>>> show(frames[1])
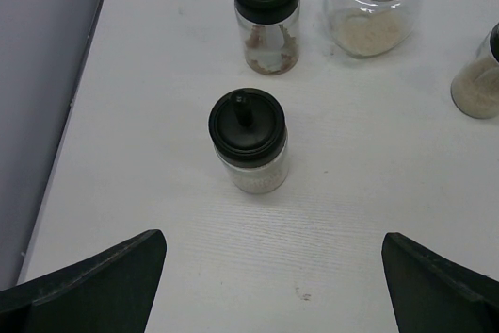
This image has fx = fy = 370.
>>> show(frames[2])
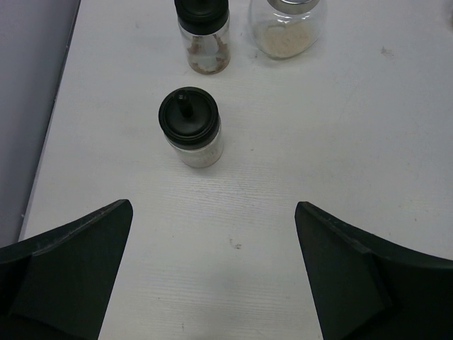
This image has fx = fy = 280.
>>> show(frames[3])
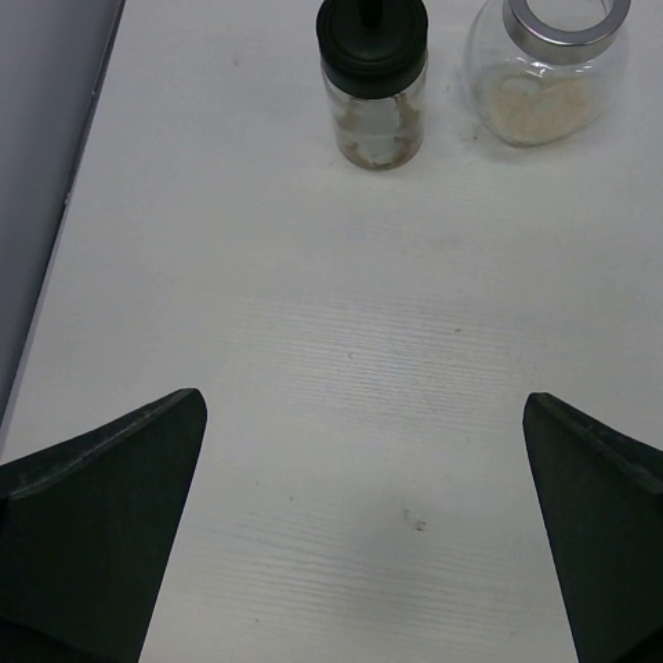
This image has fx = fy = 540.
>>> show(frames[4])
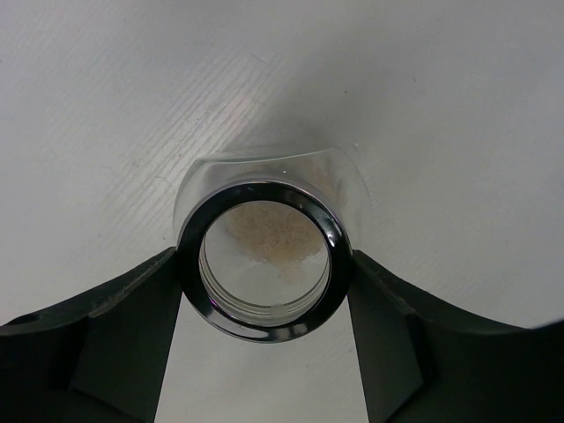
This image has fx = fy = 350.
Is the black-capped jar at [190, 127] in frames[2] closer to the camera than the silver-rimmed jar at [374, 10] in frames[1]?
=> Yes.
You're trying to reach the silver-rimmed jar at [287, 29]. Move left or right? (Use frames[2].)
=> Right.
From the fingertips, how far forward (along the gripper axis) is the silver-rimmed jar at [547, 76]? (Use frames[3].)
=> 9.3 in.
